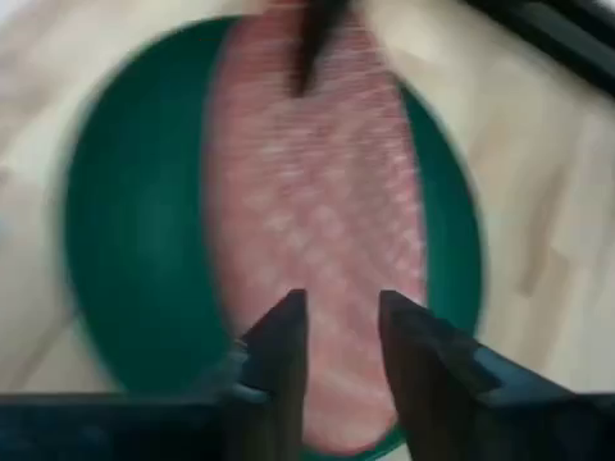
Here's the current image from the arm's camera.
How far does the spot at 484,441 lie from the point of view of this shot? Answer: around 55 mm
I'd like the distance from the camera to the spot at 206,319. Answer: around 246 mm
From this vantage point, how far off is the spot at 229,88? Answer: around 157 mm
Quick one: how much further out is the spot at 540,90 than the spot at 181,251? Answer: around 106 mm
Distance between the spot at 206,319 and the spot at 559,37 please Answer: around 364 mm
What's the camera depth reading for the spot at 559,37? Answer: around 350 mm
